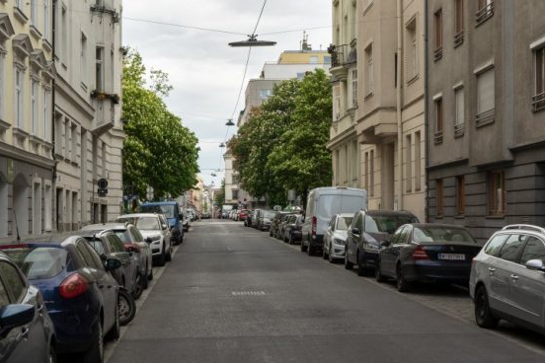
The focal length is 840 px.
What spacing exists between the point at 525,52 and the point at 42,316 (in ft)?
55.1

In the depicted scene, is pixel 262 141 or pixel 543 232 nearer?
pixel 543 232

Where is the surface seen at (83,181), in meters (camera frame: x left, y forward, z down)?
(8.74, 38.62, -0.03)

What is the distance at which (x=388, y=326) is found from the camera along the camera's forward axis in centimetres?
1228

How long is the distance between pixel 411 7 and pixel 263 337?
24.2 metres

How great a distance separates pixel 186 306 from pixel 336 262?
13.4m

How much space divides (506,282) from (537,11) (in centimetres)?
1074

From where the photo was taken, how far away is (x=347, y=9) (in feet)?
148

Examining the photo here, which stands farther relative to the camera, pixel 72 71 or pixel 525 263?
pixel 72 71

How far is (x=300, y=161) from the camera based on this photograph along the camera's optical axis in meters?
57.8

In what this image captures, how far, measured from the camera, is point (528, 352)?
10.2 metres

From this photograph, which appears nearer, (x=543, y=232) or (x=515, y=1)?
(x=543, y=232)

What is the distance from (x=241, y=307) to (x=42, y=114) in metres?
16.6

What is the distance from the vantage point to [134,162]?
58402 millimetres

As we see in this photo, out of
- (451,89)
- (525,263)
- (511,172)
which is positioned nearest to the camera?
(525,263)

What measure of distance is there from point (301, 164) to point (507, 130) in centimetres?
3596

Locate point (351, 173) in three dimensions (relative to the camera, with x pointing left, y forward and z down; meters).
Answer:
(-4.35, 46.35, -0.45)

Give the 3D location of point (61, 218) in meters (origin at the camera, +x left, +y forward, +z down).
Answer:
(8.24, 32.59, 1.44)

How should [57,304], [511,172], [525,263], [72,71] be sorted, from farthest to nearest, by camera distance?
[72,71] > [511,172] > [525,263] > [57,304]

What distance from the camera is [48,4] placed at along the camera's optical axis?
29.8 metres

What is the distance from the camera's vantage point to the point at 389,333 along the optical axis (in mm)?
11457

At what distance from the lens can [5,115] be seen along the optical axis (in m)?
23.0

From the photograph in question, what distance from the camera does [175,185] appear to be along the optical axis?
63193mm
